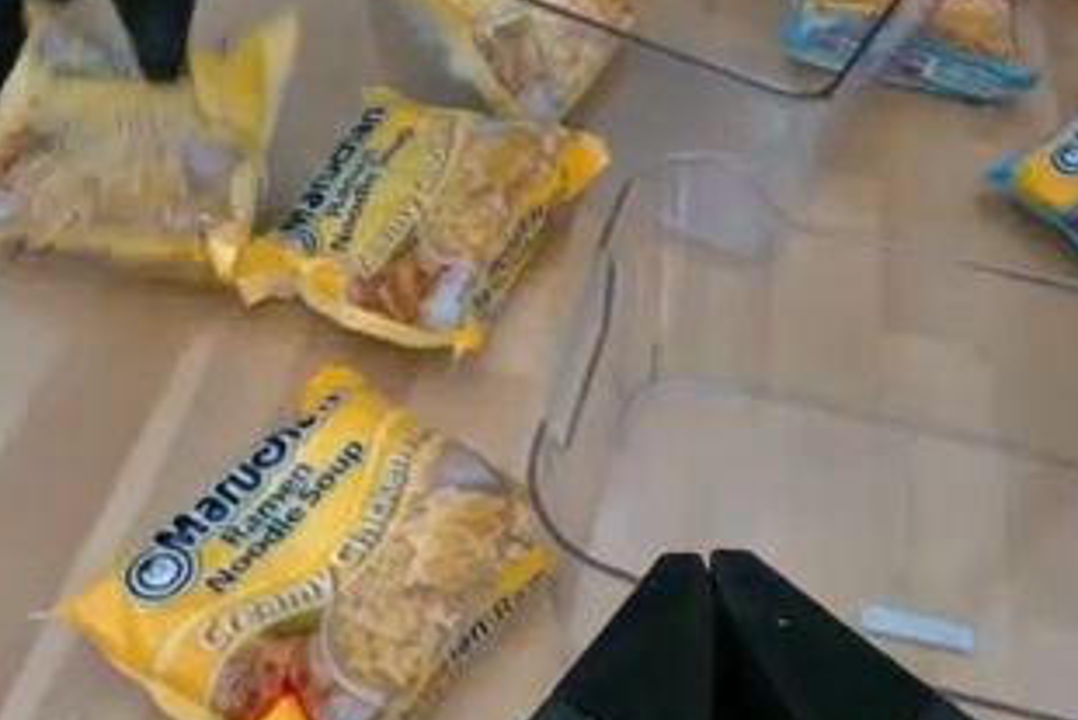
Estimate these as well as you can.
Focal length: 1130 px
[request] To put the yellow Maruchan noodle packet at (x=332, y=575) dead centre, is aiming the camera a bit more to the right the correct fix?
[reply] no
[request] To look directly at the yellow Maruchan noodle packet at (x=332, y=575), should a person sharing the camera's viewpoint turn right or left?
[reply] left
